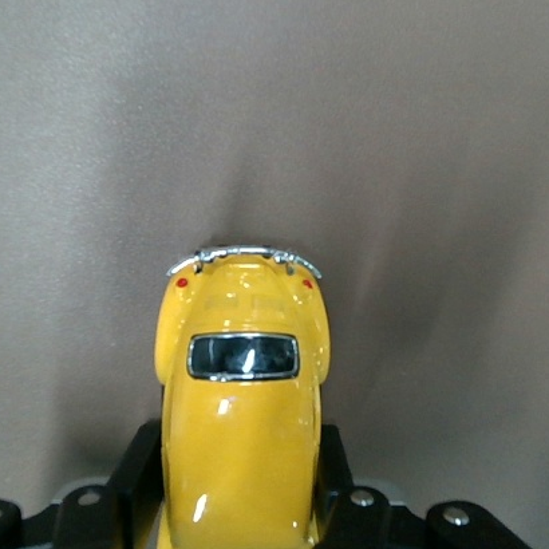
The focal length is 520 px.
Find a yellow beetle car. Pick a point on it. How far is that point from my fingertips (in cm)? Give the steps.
Where the fingertips would meet: pixel (238, 453), depth ≈ 16.4 cm
Yellow beetle car: pixel (241, 359), depth ≈ 12.1 cm
Ahead = object depth - fingertip depth = 12.1 - 16.4 = -4.3 cm
Right of the fingertips ≈ 0.4 cm
Down from the fingertips ≈ -3.8 cm
Straight-line distance = √(ahead² + right² + down²) = √((-4.3)² + 0.4² + (-3.8)²) = 5.8 cm
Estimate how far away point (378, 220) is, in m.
0.151
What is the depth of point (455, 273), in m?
0.156
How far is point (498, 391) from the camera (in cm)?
16.3
